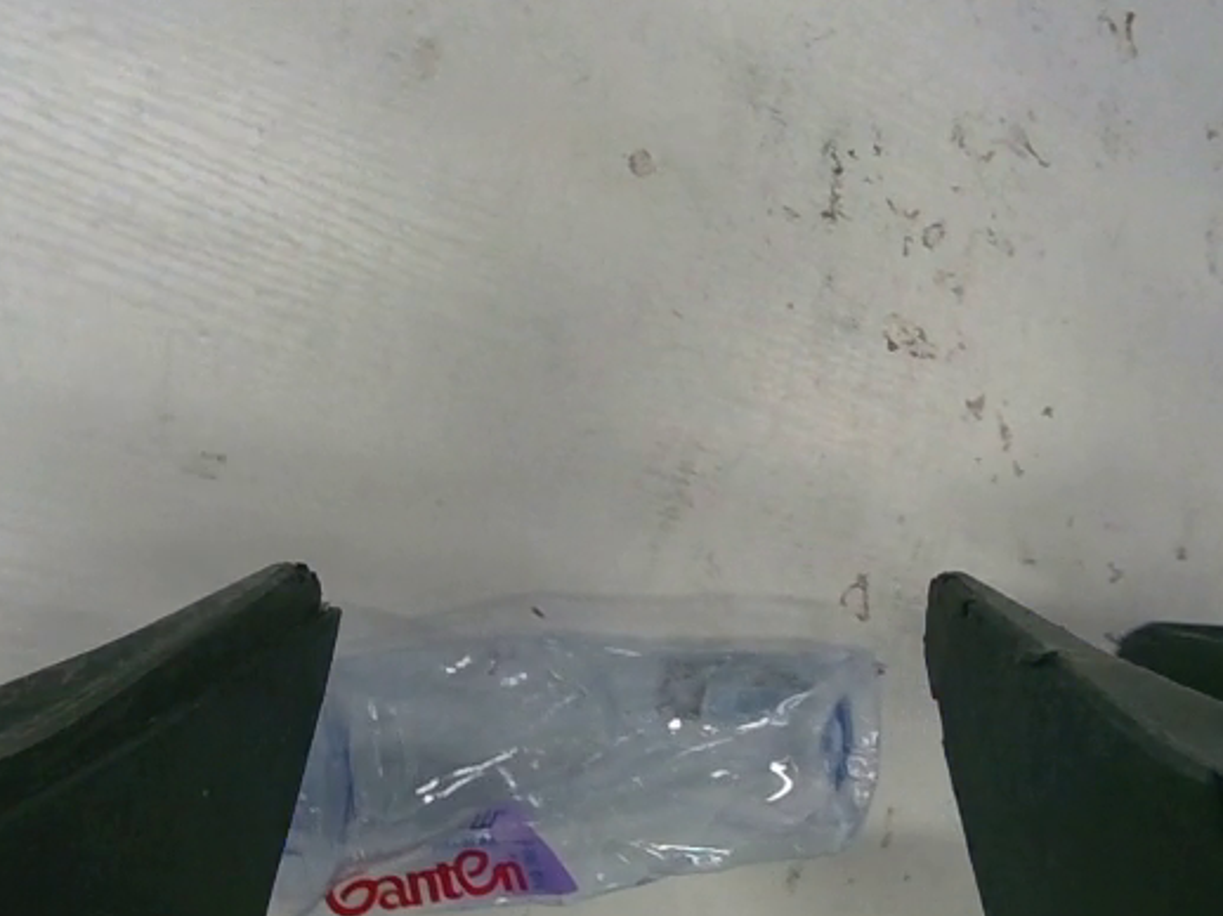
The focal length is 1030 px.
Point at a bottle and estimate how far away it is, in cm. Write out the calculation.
Pixel: (539, 768)
Edge pixels: (564, 637), (585, 896)
Size in pixels = sqrt((585 - 564)**2 + (896 - 637)**2) = 260 px
Real size ~ 7.3 cm
Depth = focal length * real size / size in pixels = 1030 * 7.3 / 260 = 28.9 cm
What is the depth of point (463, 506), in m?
0.248
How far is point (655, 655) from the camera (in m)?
0.278
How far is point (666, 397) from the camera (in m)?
0.271
